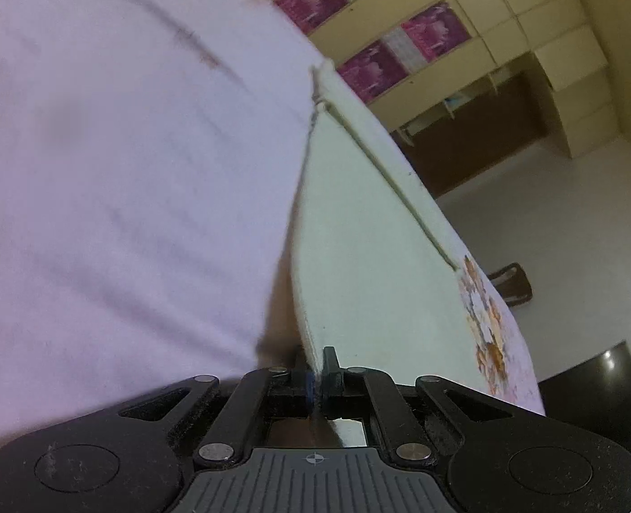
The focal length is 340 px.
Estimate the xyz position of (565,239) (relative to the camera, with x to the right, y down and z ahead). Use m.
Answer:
(2.222, -0.186, 2.398)

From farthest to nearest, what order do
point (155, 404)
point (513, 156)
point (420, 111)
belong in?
point (513, 156) > point (420, 111) > point (155, 404)

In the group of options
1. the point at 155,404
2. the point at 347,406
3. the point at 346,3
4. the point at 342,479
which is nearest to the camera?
the point at 342,479

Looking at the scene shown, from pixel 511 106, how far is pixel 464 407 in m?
3.645

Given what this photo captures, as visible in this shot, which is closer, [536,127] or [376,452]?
[376,452]

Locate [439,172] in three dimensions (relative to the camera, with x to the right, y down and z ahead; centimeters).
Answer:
(134.7, -92.4, 341.7)

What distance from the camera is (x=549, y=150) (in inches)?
115.24

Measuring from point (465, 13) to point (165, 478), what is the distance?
2840 millimetres

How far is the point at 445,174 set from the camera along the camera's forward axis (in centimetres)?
343.1

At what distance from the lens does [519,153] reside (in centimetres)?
316.5

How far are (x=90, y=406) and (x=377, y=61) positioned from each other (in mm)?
2717

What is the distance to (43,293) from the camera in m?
0.077

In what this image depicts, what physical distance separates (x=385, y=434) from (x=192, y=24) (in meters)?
0.303

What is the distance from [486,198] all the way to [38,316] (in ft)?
12.413

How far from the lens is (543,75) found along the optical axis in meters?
2.080

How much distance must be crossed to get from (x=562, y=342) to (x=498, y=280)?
0.835 metres

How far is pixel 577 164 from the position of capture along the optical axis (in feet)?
8.556

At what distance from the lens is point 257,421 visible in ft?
0.256

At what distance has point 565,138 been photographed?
2549 millimetres

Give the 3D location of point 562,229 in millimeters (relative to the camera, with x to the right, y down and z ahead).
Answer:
(2246, -283, 2461)

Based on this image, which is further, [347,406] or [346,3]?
[346,3]

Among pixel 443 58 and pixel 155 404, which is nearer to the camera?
pixel 155 404

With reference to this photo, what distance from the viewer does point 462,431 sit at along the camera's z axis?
63 mm
